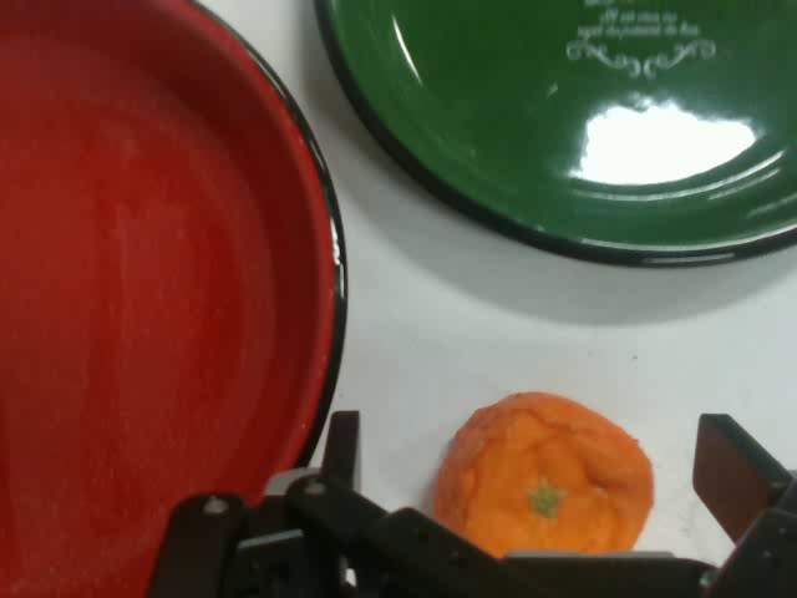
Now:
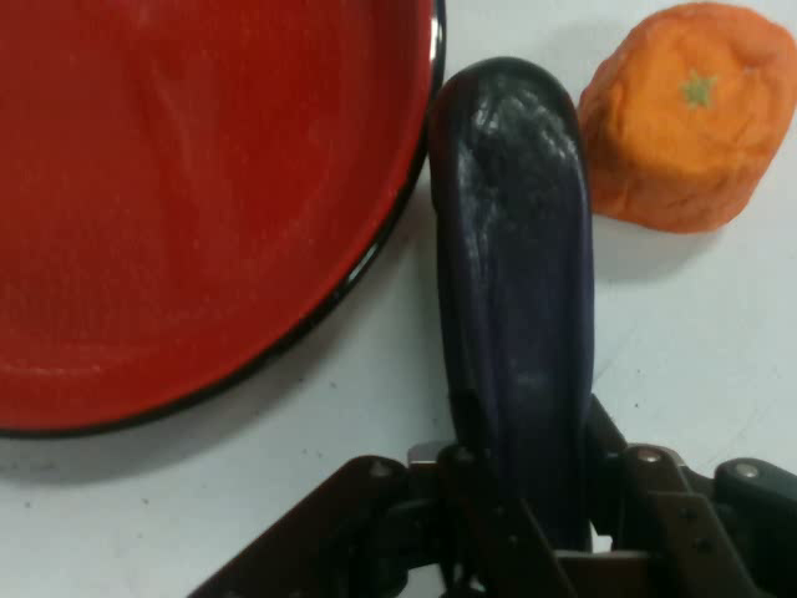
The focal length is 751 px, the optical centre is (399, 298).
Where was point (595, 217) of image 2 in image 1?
hidden
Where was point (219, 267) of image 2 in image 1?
[54, 539]
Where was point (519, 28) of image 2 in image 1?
[413, 347]
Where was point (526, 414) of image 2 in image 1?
out of view
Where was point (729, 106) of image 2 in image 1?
[572, 524]
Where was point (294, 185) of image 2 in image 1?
[153, 465]
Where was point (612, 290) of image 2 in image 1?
out of view
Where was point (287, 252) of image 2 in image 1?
[125, 539]
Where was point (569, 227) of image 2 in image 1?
out of view
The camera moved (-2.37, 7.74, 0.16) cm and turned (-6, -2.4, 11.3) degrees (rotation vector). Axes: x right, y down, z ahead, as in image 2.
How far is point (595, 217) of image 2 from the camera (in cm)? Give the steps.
In image 1: hidden, so can't triangulate
Estimated depth: about 24.1 cm
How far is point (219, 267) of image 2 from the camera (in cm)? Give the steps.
In image 1: (54, 539)
Lens distortion: small
With the camera's turn undone = (54, 539) rotated by (6, 2.4, -11.3) degrees = (145, 508)
Disparity in y = 508 - 267 = 241 px
Pixels from centre = 508 - 298 = 210 px
Depth = (focal length * move down - pixels from centre * move ahead) / disparity = (751 * 7.74 - 210 * 0.16) / 241 = (5812.74 - 33.6) / 241 = 5779.14 / 241 = 24.0 cm
